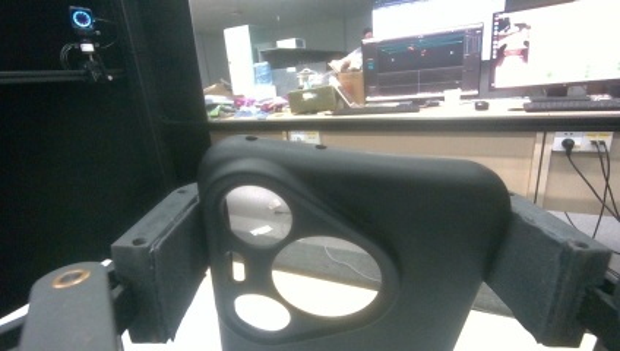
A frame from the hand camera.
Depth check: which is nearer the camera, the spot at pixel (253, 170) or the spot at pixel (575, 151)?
Weighing the spot at pixel (253, 170) against the spot at pixel (575, 151) for camera distance, the nearer is the spot at pixel (253, 170).
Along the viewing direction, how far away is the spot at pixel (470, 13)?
The spot at pixel (470, 13) sits 1.65 meters from the camera.
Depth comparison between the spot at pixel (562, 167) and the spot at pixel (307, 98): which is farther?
Between the spot at pixel (307, 98) and the spot at pixel (562, 167), the one that lies farther from the camera is the spot at pixel (307, 98).
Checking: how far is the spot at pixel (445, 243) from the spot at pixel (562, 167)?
The spot at pixel (445, 243) and the spot at pixel (562, 167) sit about 1.55 meters from each other.
